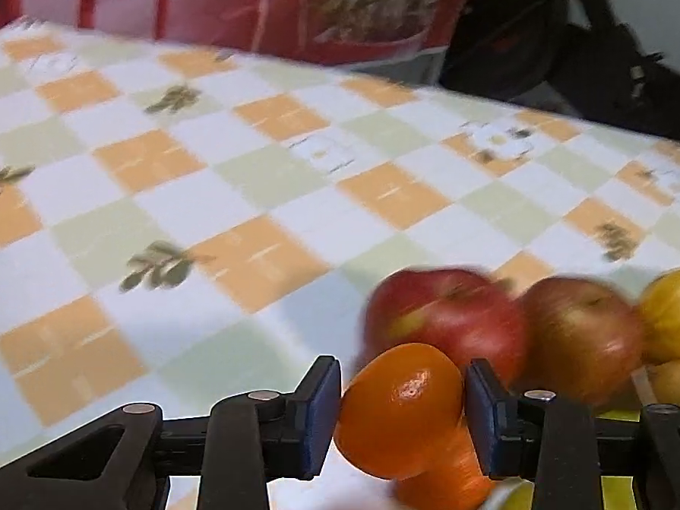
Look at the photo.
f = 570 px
Prompt: How wide does the hand have to open to take the orange tangerine? (in meters)
Response: Approx. 0.031 m

Prompt: Depth of the orange tangerine from the viewer? (in meters)
Response: Approx. 0.142 m

